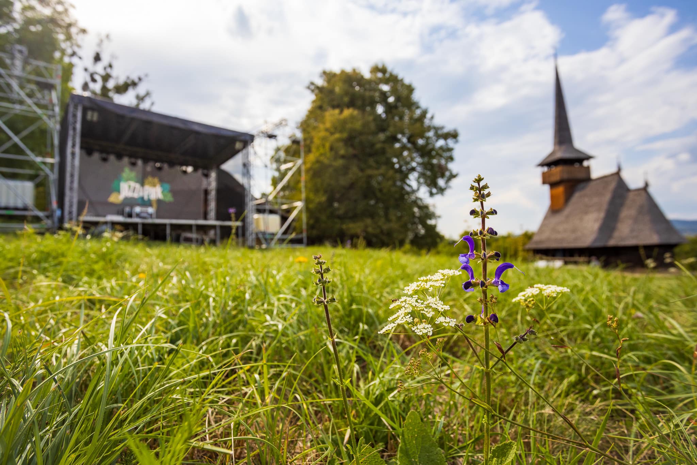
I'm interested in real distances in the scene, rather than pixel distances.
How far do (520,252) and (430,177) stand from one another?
1280 centimetres

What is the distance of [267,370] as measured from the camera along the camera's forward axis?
3.96ft

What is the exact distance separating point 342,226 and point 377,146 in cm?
393

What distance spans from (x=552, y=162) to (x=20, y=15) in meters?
29.0

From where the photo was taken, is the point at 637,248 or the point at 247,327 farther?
the point at 637,248

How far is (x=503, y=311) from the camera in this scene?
2041 mm

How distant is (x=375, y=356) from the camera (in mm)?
1604

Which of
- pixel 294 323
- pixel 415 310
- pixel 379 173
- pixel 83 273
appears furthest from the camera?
pixel 379 173

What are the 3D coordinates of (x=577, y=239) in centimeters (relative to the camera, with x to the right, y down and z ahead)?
(1212, 38, 1914)

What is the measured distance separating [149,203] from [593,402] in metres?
16.3

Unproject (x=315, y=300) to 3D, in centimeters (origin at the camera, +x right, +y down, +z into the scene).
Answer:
(-6, 12, 62)

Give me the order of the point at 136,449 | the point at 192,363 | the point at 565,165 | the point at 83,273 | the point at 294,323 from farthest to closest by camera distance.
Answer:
1. the point at 565,165
2. the point at 83,273
3. the point at 294,323
4. the point at 192,363
5. the point at 136,449

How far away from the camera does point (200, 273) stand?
2291 mm

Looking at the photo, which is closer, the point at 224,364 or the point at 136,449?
the point at 136,449

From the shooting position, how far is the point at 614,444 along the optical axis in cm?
116

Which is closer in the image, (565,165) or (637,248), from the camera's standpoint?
(637,248)

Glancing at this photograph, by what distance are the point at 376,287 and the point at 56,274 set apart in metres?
2.15

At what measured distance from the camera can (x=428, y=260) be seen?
4500 mm

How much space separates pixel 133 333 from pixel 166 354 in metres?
0.17

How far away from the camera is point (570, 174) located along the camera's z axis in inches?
879

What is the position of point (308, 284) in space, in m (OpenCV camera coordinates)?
(-0.22, 0.29, 2.00)

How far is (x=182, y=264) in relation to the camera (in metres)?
2.50

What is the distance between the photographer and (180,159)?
15539mm
